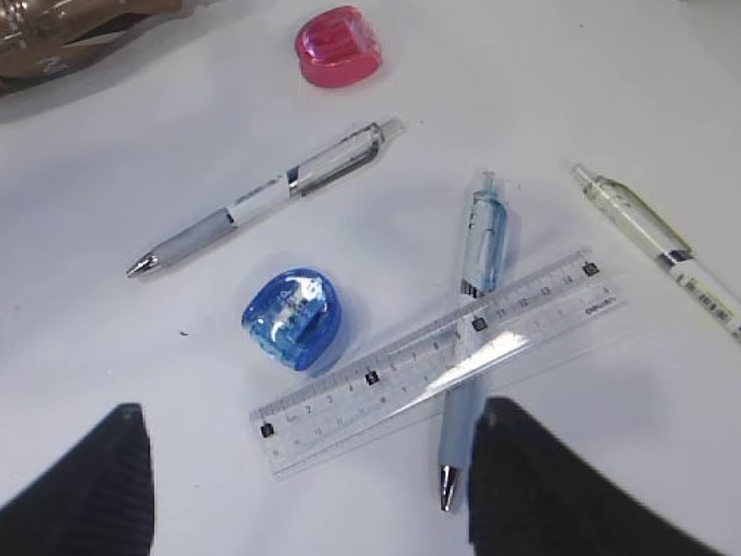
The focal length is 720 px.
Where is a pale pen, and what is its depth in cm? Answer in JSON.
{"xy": [687, 277], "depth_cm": 29.8}
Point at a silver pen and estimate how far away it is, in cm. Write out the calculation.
Position in the image: (265, 197)
Opposite edges: (126, 273), (400, 127)
Span in pixels = √((400 − 126)² + (273 − 127)²) = 310 px
Real span ≈ 15.0 cm
Distance = focal length × real span ÷ span in pixels = 720 × 15.0 ÷ 310 = 34.8 cm
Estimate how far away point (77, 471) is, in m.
0.09
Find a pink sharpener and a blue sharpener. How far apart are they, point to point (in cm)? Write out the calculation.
Pink sharpener: at (340, 47), depth ≈ 36.2 cm
Blue sharpener: at (293, 318), depth ≈ 30.6 cm
Gap across the image ≈ 13.4 cm
Depth gap = 36.2 − 30.6 = 5.6 cm
Total distance = √(gap across the image² + depth gap²) = √(13.4² + 5.6²) = 14.5 cm
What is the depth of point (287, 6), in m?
0.40
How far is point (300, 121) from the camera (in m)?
0.37
